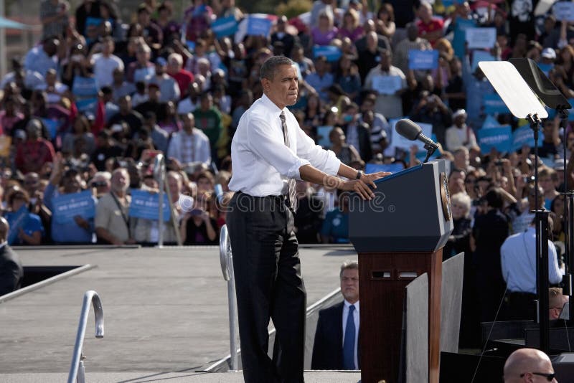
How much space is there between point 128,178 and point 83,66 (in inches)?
428

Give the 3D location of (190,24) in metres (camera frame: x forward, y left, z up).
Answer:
(42.09, 1.84, 3.18)

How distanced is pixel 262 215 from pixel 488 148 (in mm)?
20833

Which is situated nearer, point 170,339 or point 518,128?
point 170,339

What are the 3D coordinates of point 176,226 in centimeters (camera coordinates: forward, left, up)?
(2705, 136, -43)

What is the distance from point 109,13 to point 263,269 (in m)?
31.7

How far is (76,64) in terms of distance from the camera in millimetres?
39531

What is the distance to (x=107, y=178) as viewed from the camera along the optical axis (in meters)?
29.6

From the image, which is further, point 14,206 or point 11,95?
point 11,95

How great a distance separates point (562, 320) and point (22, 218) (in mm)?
14419

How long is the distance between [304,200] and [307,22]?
48.2 feet

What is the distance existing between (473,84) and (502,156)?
4.30 metres

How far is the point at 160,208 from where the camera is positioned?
26.5 m

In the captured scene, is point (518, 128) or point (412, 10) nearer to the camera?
point (518, 128)

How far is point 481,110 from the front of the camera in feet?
116

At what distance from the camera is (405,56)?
122ft

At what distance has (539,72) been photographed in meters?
13.8

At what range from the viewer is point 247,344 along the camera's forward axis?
38.8 feet

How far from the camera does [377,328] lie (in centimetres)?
1098

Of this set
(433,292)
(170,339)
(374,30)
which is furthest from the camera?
(374,30)

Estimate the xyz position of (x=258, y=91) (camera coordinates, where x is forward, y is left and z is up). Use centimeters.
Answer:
(3637, 47, 165)

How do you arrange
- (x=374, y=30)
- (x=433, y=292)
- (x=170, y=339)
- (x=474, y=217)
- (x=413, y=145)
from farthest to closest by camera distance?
(x=374, y=30), (x=413, y=145), (x=474, y=217), (x=170, y=339), (x=433, y=292)

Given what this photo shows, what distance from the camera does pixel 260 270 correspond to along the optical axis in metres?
11.6
